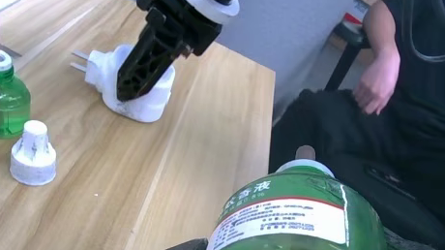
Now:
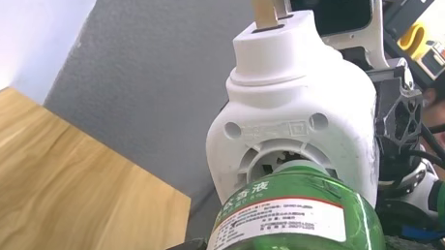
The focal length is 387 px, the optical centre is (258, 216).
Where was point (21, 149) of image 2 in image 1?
[92, 27]
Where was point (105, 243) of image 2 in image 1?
[188, 112]
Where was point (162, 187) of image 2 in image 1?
[242, 61]
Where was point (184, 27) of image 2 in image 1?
out of view
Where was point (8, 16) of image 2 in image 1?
out of view
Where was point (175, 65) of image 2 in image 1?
out of view
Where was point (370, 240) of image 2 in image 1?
on the gripper
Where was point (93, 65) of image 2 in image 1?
out of view
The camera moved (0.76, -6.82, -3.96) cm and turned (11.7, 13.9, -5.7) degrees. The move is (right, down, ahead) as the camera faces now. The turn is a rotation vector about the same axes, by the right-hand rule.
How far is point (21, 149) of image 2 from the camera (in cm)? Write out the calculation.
Match in image 1: (92, 27)
Lens distortion: small
Corrected for the turn = (92, 27) rotated by (-11.7, -13.9, 5.7) degrees = (4, 78)
Disparity in y = 78 - 149 = -71 px
Pixels from centre = 78 - 216 = -138 px
Depth = (focal length × move down - pixels from centre × move ahead) / disparity = (387 × (-6.82) - (-138) × (-3.96)) / (-71) = (-2639.34 - 546.48) / (-71) = -3185.82 / (-71) = 44.9 cm
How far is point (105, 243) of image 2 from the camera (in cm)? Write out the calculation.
Match in image 1: (188, 112)
Lens distortion: small
Corrected for the turn = (188, 112) rotated by (-11.7, -13.9, 5.7) degrees = (96, 178)
Disparity in y = 178 - 243 = -65 px
Pixels from centre = 178 - 216 = -38 px
Depth = (focal length × move down - pixels from centre × move ahead) / disparity = (387 × (-6.82) - (-38) × (-3.96)) / (-65) = (-2639.34 - 150.48) / (-65) = -2789.82 / (-65) = 42.9 cm
